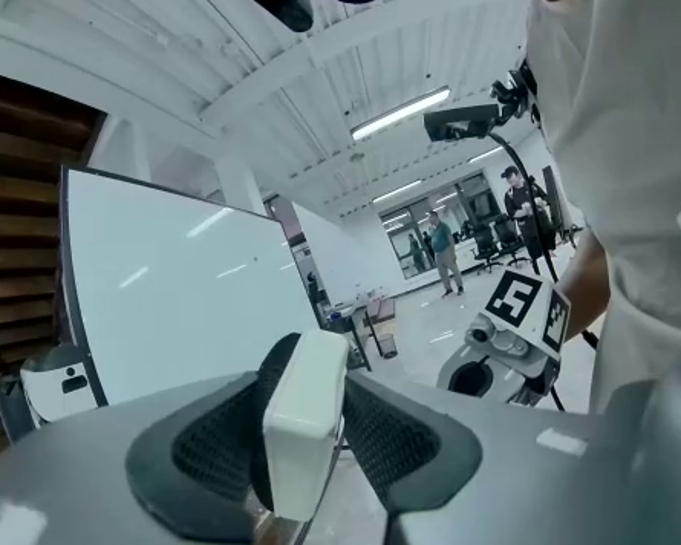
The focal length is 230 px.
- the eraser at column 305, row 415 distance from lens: 7cm
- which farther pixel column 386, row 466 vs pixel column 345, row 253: pixel column 345, row 253
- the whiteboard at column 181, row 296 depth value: 58cm
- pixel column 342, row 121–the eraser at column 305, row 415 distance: 293cm
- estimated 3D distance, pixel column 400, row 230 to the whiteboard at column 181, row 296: 434cm
